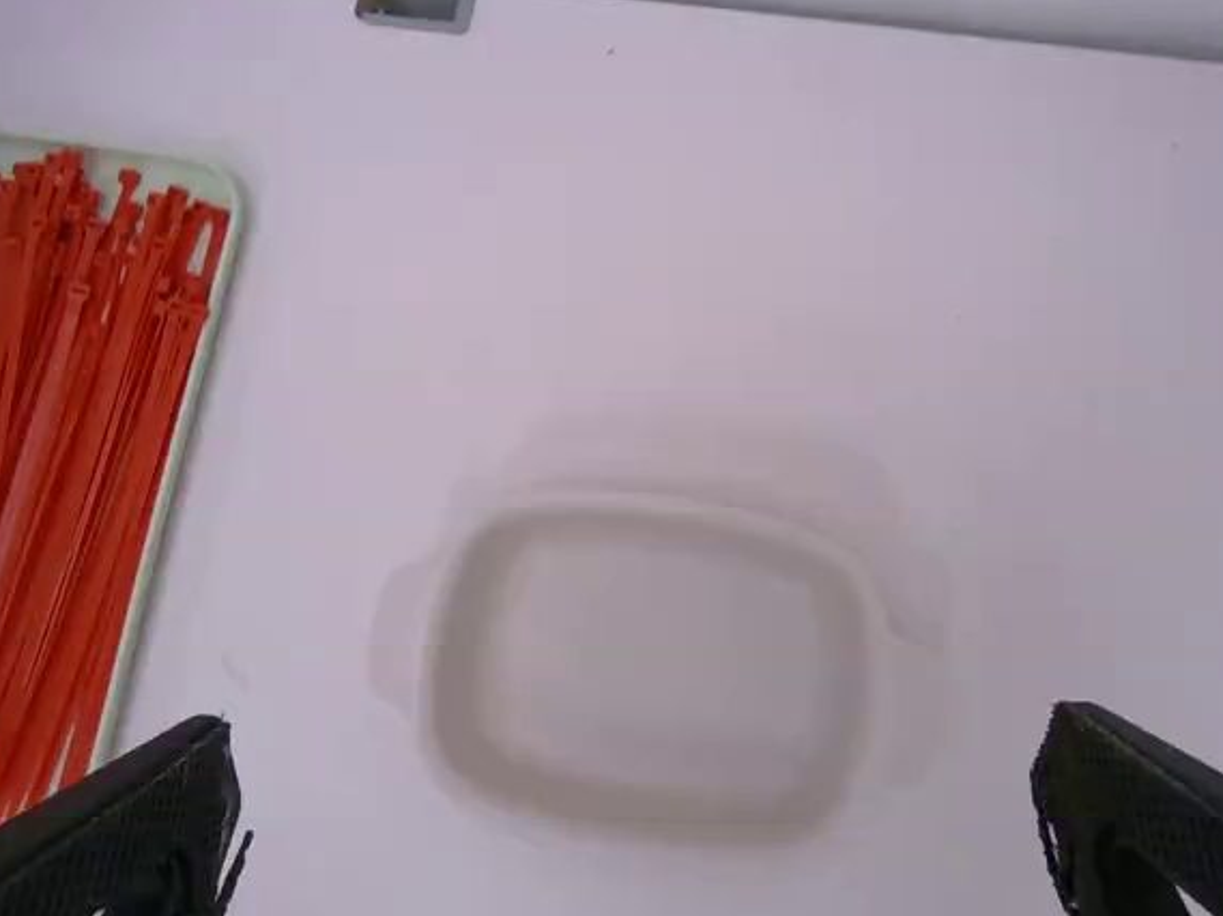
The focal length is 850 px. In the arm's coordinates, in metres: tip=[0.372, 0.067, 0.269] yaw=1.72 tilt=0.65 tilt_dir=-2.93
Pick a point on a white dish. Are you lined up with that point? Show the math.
White dish: at (665, 665)
Going straight down, the gripper lands at: (674, 648)
Error right in the image ~ -0.005 m
Error up in the image ~ -0.008 m
Image right, in the arm's axes = (cos(yaw), sin(yaw)) = (cos(1.72), sin(1.72)) = (-0.149, 0.989)
Image up, in the arm's axes = (-sin(yaw), cos(yaw)) = (-0.989, -0.149)
Move = error right * image right + error up * image up = -0.005 * (-0.149, 0.989) + (-0.008) * (-0.989, -0.149) = (0.009, -0.004) m
Goal = tip + move = (0.372, 0.067) + (0.009, -0.004) = (0.381, 0.063) m
Distance to move = sqrt(0.009**2 + (-0.004)**2) = 0.010 m
Lined up (within 0.02 m)? 0.010 < 0.02, so yes
